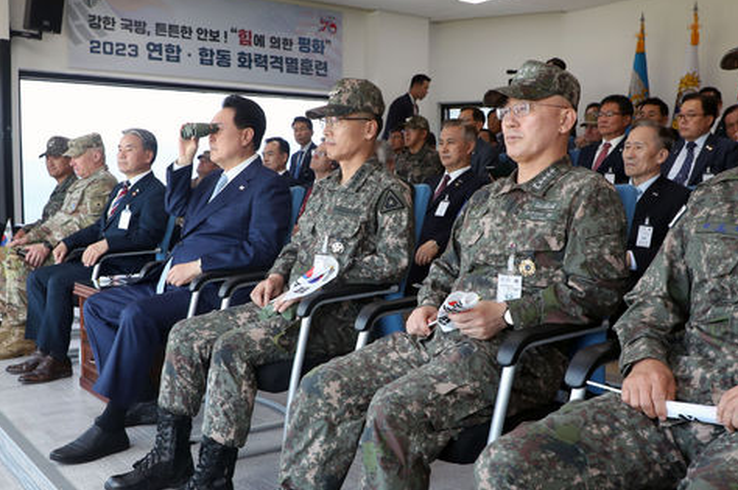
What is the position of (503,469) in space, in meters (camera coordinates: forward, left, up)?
(1.29, -0.24, -0.40)

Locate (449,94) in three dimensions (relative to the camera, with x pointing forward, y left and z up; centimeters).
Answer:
(941, -104, 198)

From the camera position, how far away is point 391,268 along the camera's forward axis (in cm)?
225

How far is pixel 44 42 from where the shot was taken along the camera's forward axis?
6555 mm

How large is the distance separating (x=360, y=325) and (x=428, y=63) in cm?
787

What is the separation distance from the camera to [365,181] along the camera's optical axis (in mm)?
2377

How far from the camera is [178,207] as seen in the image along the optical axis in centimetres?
322

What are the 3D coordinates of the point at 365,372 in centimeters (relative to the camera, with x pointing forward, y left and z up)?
(183, 1, -33)

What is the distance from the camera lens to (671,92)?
7.89 m

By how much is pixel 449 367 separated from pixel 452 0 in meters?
7.13

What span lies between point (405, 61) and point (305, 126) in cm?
257

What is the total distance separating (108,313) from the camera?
113 inches

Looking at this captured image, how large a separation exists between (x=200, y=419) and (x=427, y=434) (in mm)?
1627

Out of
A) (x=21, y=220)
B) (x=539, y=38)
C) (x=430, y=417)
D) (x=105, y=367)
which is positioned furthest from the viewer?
(x=539, y=38)

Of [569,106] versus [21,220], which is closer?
[569,106]

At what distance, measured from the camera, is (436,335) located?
1880 mm

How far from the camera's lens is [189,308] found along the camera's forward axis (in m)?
2.64

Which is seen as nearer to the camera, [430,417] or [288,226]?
[430,417]

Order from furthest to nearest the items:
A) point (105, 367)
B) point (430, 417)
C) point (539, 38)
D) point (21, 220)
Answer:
point (539, 38)
point (21, 220)
point (105, 367)
point (430, 417)

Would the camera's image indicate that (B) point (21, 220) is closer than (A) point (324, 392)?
No

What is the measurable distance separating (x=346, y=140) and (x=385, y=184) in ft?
0.72

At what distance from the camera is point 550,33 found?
8866 millimetres

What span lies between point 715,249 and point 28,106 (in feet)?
21.9
